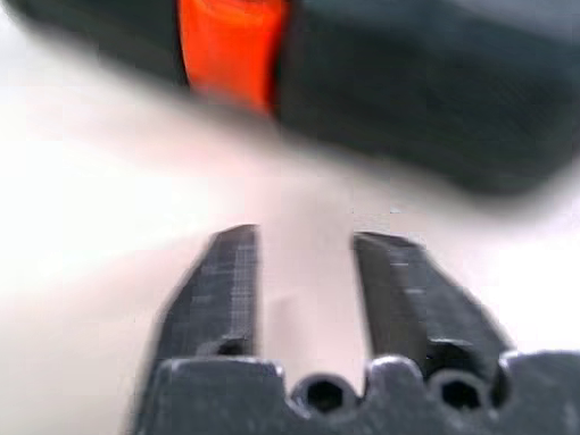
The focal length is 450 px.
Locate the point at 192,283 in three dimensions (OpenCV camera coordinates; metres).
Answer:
(-0.017, 0.011, 0.077)

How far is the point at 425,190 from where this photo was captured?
0.154 metres

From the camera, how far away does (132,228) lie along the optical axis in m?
0.134

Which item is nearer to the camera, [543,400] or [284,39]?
[543,400]

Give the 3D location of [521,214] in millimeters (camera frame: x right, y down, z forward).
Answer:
(81, -1, 158)

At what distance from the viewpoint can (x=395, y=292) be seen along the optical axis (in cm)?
7.9

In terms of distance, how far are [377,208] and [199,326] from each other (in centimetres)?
9.0

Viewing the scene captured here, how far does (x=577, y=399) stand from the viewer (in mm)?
52

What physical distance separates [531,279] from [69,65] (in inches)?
7.15

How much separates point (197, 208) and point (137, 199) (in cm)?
2.0

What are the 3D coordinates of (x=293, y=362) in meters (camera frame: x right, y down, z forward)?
(0.001, 0.035, 0.108)

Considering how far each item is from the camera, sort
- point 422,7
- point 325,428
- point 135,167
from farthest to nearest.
point 135,167 → point 422,7 → point 325,428

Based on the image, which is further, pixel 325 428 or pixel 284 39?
pixel 284 39

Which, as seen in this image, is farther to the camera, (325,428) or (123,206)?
(123,206)

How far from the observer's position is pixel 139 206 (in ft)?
0.452

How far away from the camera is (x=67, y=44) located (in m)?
0.176

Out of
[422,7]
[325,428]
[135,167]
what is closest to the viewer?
[325,428]

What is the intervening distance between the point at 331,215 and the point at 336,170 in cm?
2.0

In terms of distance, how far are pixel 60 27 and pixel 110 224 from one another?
92 mm

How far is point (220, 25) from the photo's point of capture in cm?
12.6

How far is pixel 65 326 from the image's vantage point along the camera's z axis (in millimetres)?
118

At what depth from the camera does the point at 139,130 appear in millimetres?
154

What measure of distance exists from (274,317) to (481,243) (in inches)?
3.01
